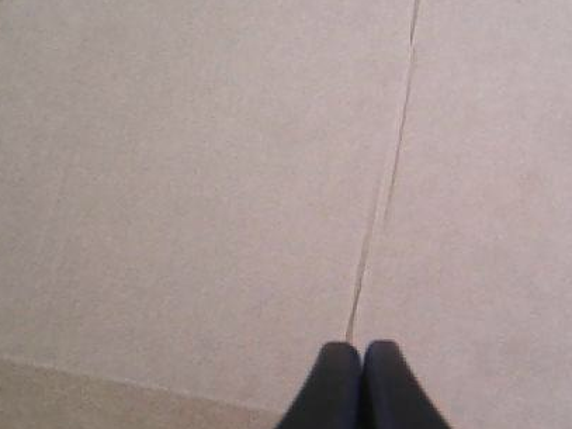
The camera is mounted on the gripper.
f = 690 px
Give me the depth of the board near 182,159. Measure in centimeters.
In this image, the depth of the board near 182,159 is roughly 31 centimetres.
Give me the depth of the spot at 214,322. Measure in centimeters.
In this image, the depth of the spot at 214,322 is roughly 29 centimetres.
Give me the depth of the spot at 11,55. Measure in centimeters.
In this image, the depth of the spot at 11,55 is roughly 33 centimetres.
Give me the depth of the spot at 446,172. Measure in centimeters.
In this image, the depth of the spot at 446,172 is roughly 30 centimetres.
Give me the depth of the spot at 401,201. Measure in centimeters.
In this image, the depth of the spot at 401,201 is roughly 29 centimetres.
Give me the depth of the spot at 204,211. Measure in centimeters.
In this image, the depth of the spot at 204,211 is roughly 30 centimetres.
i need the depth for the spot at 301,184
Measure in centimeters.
The spot at 301,184 sits 30 centimetres from the camera.
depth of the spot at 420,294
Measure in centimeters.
The range from the camera to the spot at 420,294 is 28 centimetres.
